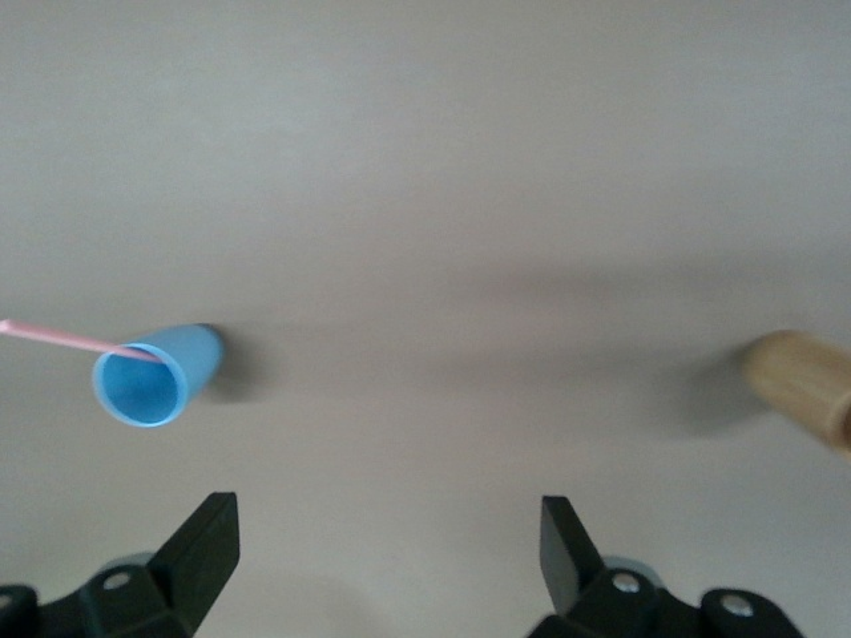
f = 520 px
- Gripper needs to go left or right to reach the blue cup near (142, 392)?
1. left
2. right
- 1
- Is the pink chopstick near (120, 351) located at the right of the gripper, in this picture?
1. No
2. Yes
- 1
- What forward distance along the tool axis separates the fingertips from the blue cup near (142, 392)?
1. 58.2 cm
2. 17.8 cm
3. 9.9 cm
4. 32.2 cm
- 4
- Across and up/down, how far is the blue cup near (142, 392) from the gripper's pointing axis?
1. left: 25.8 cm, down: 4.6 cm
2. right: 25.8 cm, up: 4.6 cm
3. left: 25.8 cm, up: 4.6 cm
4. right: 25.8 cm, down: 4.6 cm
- 1
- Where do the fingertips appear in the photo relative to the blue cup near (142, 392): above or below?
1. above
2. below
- 2
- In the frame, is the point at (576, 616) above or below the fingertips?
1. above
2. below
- 2
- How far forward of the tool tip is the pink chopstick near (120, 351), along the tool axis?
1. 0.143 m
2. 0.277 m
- 2
